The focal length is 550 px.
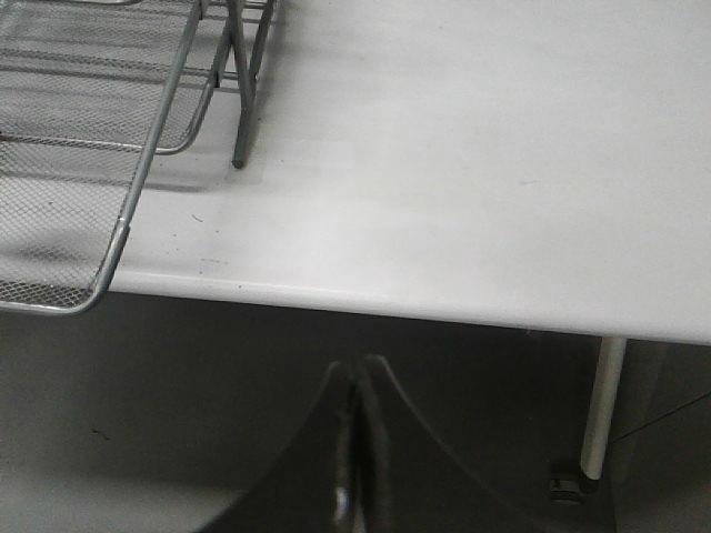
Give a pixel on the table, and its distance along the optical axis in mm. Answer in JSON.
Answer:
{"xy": [467, 167], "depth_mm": 467}

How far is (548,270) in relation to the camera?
417 millimetres

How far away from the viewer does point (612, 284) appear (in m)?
0.412

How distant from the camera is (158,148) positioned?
0.411 meters

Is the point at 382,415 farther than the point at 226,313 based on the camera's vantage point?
No

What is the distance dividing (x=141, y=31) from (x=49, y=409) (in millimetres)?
860

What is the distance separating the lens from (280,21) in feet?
1.822

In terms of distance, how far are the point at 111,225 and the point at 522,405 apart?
2.891ft

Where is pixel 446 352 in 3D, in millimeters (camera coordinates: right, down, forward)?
(192, 201, 1116)

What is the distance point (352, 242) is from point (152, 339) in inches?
33.76

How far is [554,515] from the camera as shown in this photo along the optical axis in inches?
38.19

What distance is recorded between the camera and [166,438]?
3.480 ft

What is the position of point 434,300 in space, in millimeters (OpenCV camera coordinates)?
(61, 34, 404)

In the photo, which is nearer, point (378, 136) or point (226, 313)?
point (378, 136)

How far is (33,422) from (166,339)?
28.8cm

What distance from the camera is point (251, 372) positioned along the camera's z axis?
3.654ft

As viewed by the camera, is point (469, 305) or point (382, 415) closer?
point (382, 415)

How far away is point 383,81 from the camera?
0.517 meters
